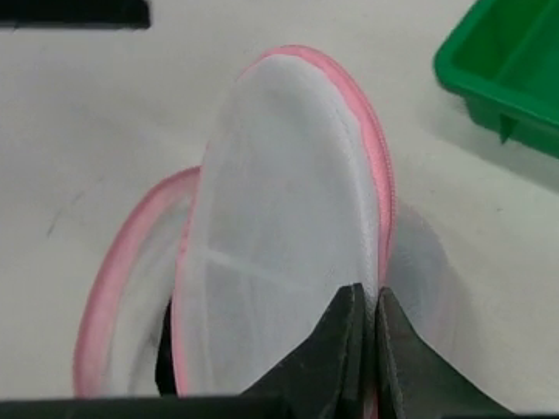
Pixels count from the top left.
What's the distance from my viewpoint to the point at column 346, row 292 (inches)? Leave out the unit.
5.6
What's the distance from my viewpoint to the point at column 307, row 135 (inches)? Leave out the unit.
7.0
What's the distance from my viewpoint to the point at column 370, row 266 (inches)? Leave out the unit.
5.5
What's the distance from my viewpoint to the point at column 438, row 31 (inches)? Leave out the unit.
17.6
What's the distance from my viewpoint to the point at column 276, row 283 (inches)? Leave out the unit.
7.7
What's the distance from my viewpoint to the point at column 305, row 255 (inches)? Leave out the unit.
7.1
